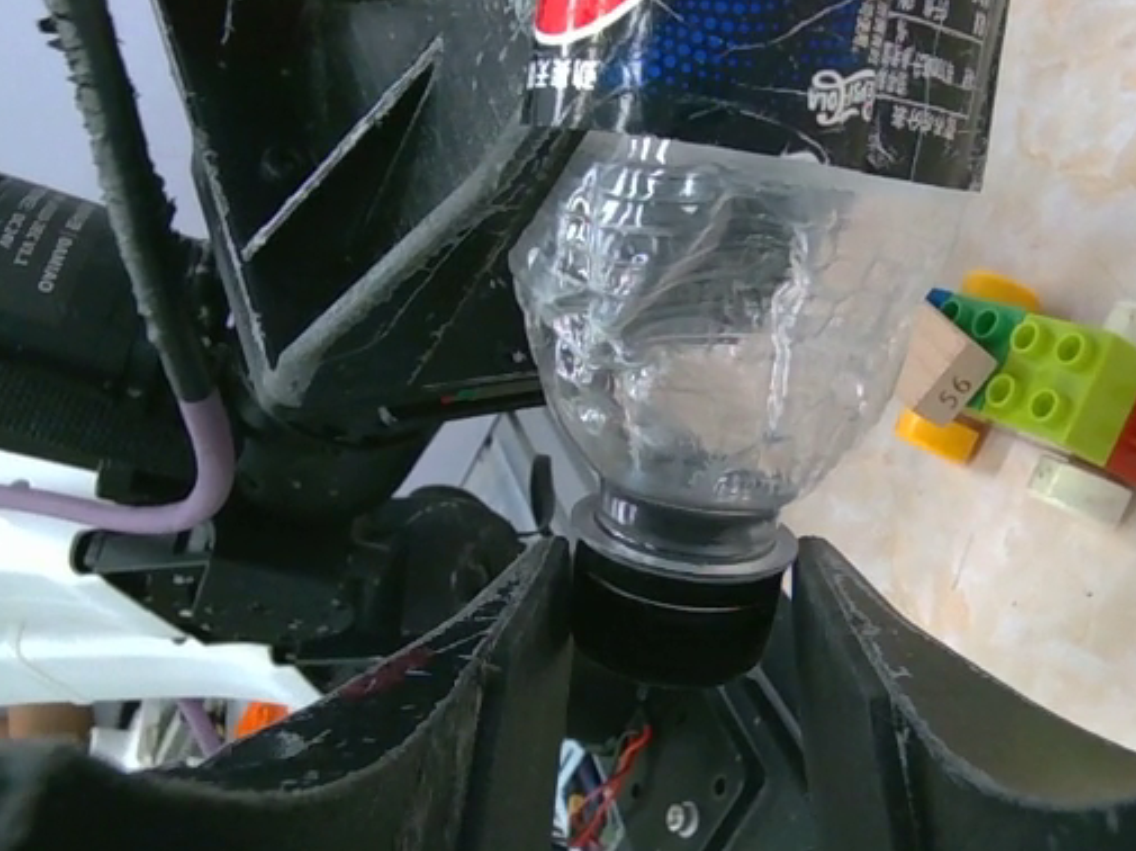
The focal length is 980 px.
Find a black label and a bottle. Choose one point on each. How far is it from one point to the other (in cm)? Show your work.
Black label: pixel (772, 7), depth ≈ 9.2 cm
Bottle: pixel (720, 269), depth ≈ 10.6 cm
Difference in the image plane ≈ 2.3 cm
Depth difference = 10.6 − 9.2 = 1.4 cm
Distance = √(difference in the image plane² + depth difference²) = √(2.3² + 1.4²) = 2.7 cm
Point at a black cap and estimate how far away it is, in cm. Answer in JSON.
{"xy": [673, 629], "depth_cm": 12.8}
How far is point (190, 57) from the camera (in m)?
0.16
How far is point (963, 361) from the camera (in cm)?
26.4
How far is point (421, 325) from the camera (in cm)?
14.2
